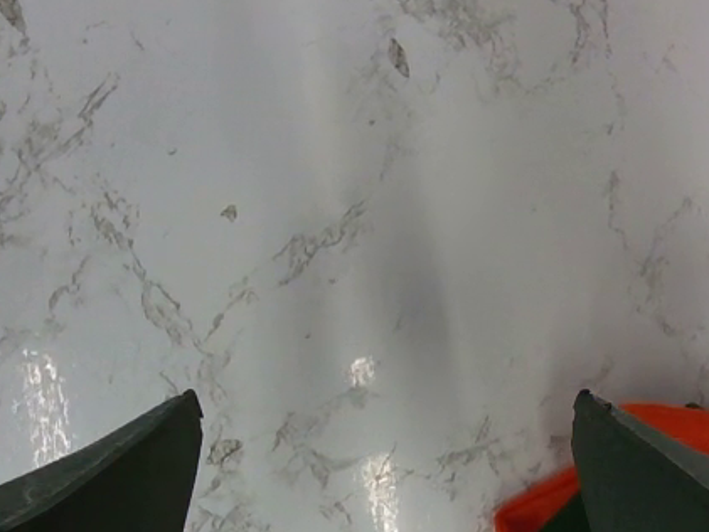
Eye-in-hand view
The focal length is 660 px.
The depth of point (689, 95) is 25.0 cm.
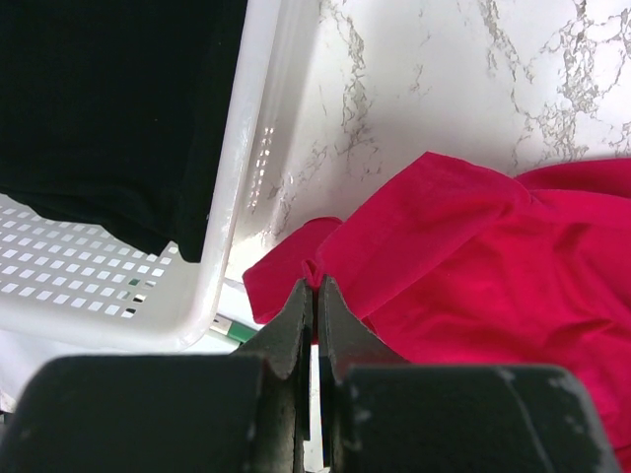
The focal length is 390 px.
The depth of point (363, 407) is 3.2 cm.
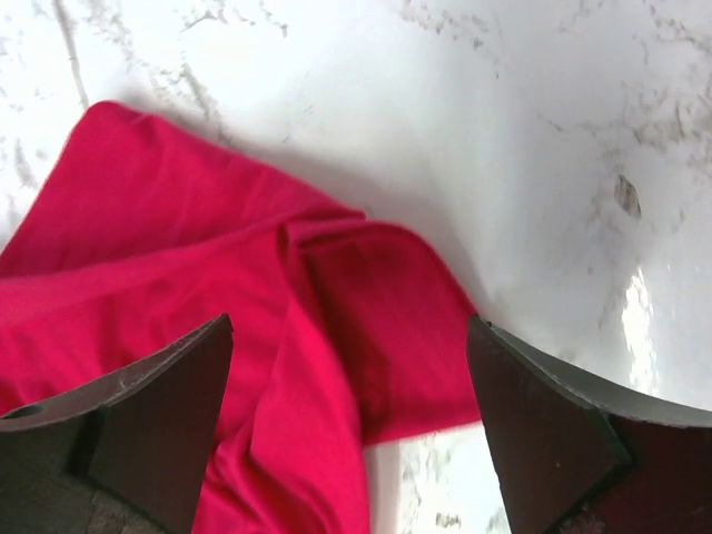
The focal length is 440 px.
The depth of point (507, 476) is 11.1 cm.
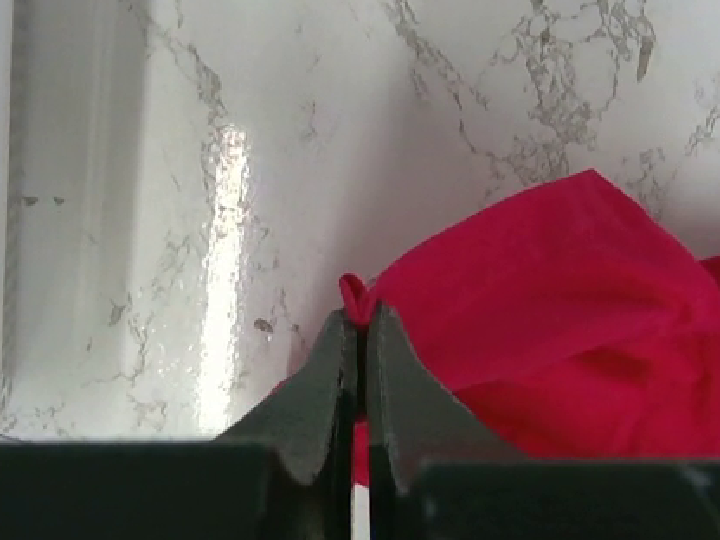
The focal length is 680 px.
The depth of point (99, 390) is 34.7 cm.
